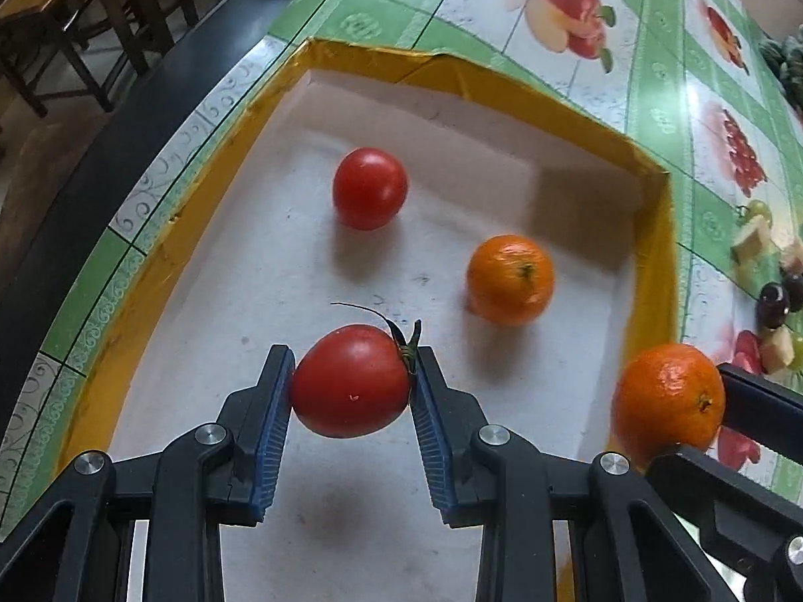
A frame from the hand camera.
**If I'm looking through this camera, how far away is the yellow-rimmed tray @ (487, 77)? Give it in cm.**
About 15.5 centimeters.

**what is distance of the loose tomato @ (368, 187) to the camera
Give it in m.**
About 0.154 meters.

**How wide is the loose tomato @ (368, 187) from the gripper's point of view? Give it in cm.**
About 3.0 centimeters.

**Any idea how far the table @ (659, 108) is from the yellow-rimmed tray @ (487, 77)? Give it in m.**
About 0.177 meters.

